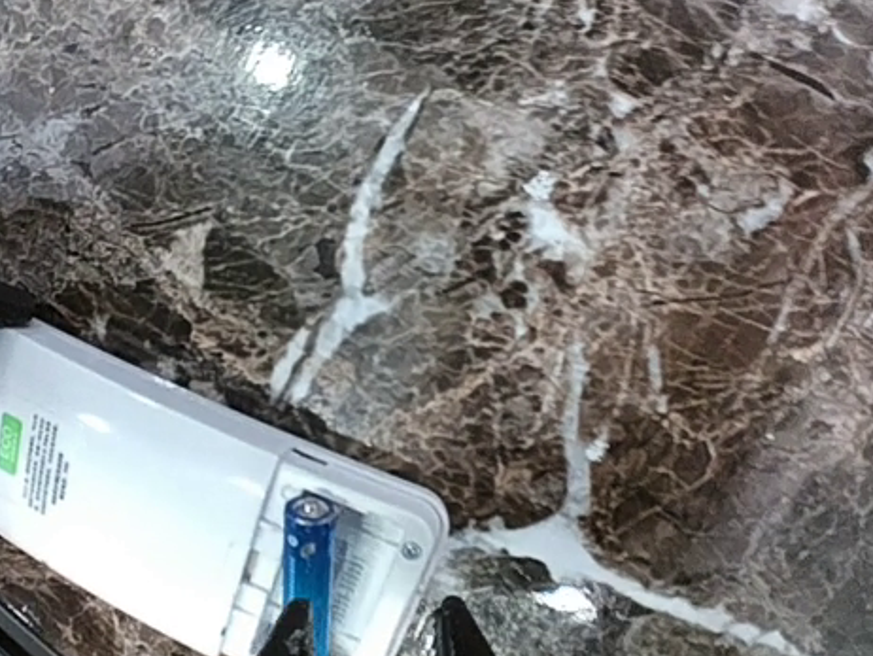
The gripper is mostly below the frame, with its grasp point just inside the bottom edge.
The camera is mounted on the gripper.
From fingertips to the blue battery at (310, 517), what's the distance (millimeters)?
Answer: 29
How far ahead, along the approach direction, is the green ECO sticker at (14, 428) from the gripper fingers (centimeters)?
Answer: 4.5
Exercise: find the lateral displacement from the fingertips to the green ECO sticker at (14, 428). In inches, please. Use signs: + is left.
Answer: +3.3
